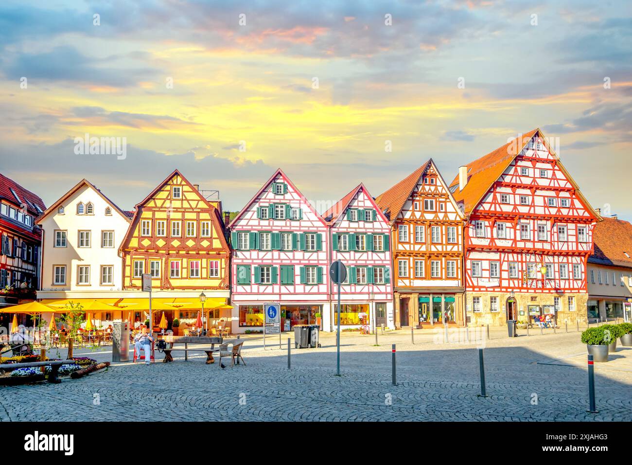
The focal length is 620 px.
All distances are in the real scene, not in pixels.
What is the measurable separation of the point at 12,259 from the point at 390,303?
89.3 feet

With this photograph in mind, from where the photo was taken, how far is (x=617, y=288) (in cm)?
5800

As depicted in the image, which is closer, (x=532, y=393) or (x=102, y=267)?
(x=532, y=393)

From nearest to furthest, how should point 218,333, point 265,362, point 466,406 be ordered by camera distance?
point 466,406
point 265,362
point 218,333

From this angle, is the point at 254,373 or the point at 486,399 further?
the point at 254,373

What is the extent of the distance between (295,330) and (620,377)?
14.7 meters

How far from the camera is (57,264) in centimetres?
4294

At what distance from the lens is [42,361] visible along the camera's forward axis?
1761cm

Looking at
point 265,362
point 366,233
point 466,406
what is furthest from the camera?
point 366,233

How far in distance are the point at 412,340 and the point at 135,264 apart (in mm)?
21919

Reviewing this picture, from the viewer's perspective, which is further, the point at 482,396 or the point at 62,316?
the point at 62,316

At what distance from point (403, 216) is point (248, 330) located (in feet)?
47.7

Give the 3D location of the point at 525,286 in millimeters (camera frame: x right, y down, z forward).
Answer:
(16672, 4279, 49688)

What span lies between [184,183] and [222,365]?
2674cm

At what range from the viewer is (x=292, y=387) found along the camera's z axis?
46.8 feet

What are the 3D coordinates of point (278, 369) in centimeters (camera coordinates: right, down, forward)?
(-111, 407, 1856)

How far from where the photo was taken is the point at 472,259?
48.8 metres

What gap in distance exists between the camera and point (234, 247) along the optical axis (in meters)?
45.1

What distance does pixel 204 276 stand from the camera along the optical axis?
145ft

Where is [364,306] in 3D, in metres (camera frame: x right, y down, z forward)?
(3.68, 5.55, 46.97)

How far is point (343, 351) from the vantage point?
25828 millimetres

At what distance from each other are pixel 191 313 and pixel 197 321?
23.0 ft

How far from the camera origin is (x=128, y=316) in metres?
42.9
